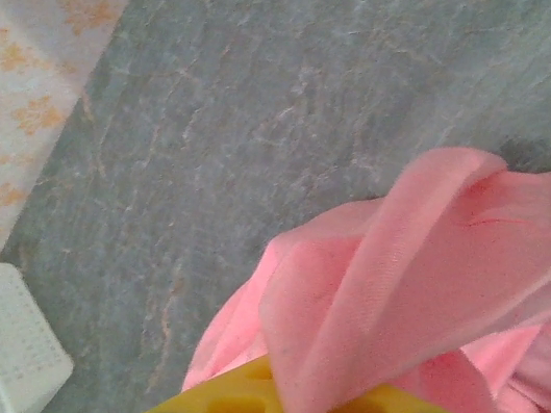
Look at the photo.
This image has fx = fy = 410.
Q1. How far away from the viewer does the surface at (44, 397) sit?
A1. ~53.2 centimetres

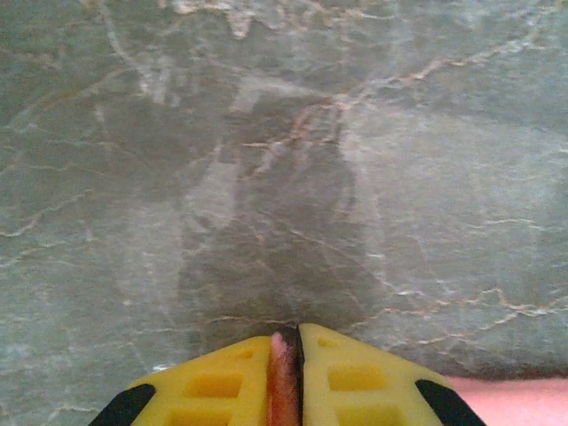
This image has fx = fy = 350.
Q2. How far away from the viewer does the surface at (238, 384) sit?
A2. ~6.5 centimetres

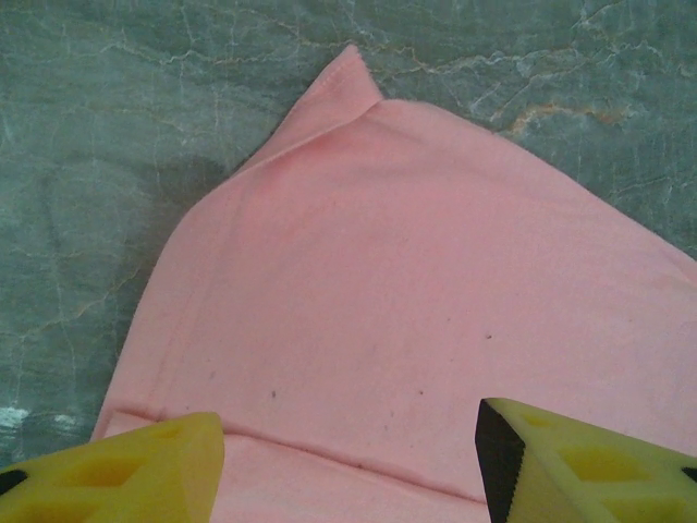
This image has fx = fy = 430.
Q3. How far away from the viewer does the surface at (496, 365) sit?
A3. ~24.9 centimetres

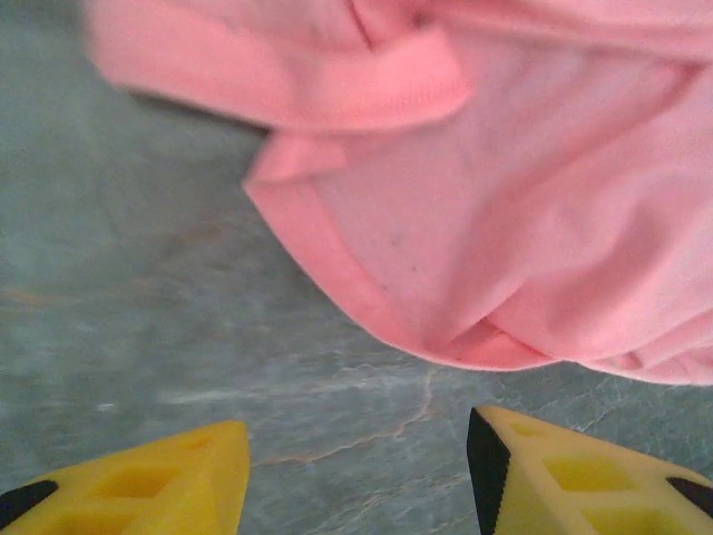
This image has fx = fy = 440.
Q4. How far away from the viewer does the surface at (248, 79) sit?
A4. ~15.6 centimetres

